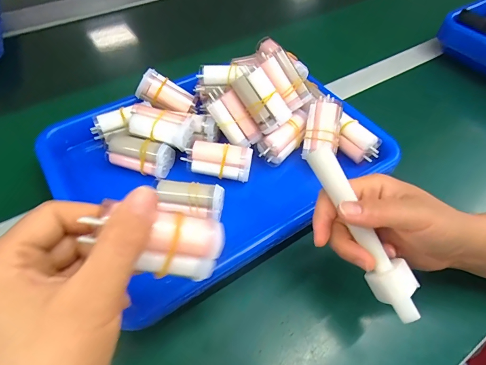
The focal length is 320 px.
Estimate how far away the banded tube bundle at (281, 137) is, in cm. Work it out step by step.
Opposite edges: (259, 156), (306, 114)
Actual size ≈ 6.9 cm
Size in the image = √((306 - 259)² + (156 - 114)²) = 63 px
Distance = focal length × actual size / size in the image = 320 × 6.9 / 63 = 35.0 cm
